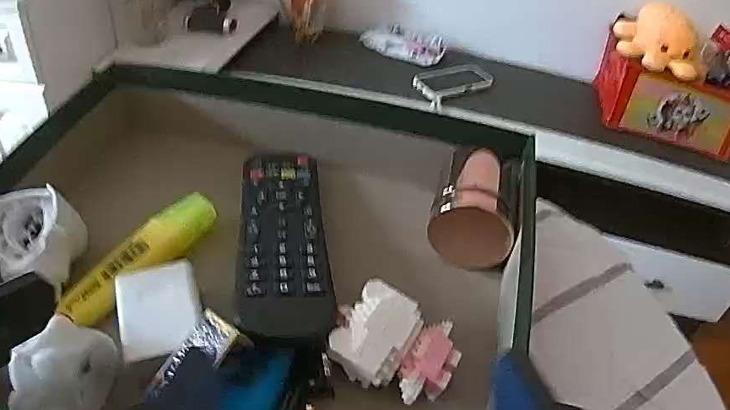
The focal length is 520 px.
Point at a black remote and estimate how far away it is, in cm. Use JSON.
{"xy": [282, 247], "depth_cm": 24.5}
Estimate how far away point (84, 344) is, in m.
0.184
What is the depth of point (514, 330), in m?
0.198
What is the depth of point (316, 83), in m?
1.029
